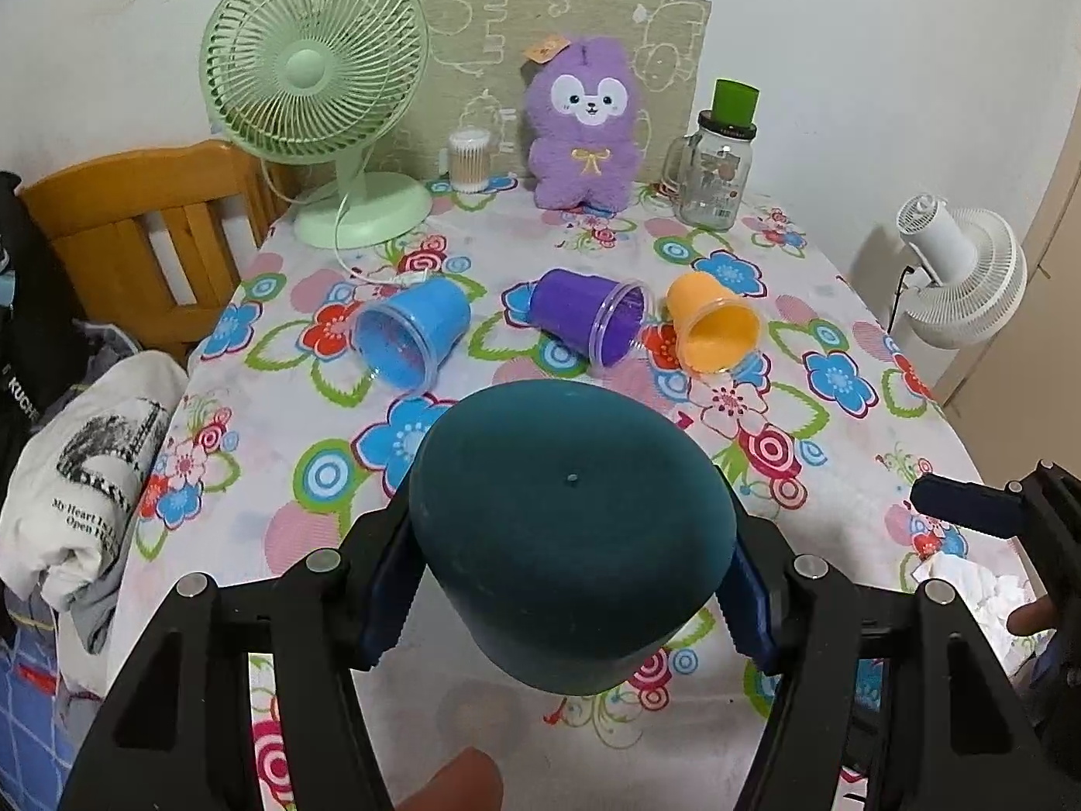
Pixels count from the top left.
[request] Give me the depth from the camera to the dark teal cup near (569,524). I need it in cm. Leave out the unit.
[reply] 7.4
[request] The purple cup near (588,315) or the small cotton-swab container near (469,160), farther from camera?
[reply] small cotton-swab container
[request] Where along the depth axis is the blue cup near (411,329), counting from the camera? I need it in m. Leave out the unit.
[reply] 0.304
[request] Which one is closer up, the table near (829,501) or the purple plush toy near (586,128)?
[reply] table
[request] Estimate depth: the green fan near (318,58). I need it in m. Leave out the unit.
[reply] 0.308
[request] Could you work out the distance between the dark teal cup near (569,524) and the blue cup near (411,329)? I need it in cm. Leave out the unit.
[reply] 25.4
